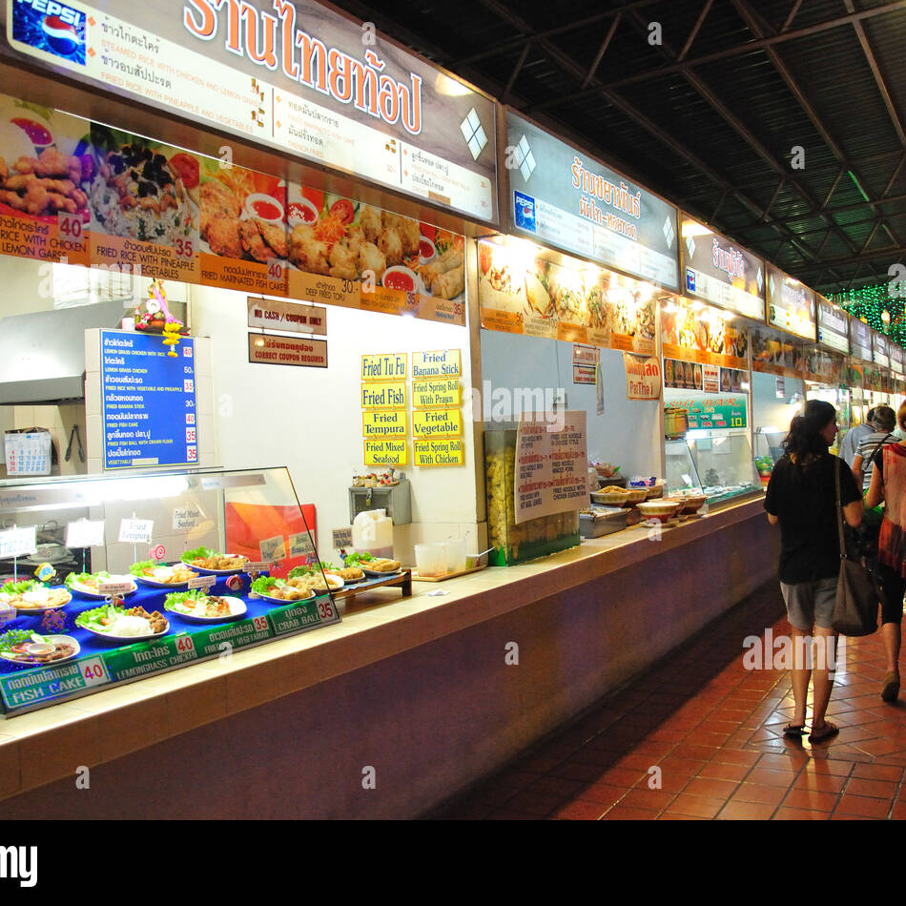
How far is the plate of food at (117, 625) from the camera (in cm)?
263.1
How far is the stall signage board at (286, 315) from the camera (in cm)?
352.9
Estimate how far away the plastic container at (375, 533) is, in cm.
434.4
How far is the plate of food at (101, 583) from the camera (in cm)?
288.5
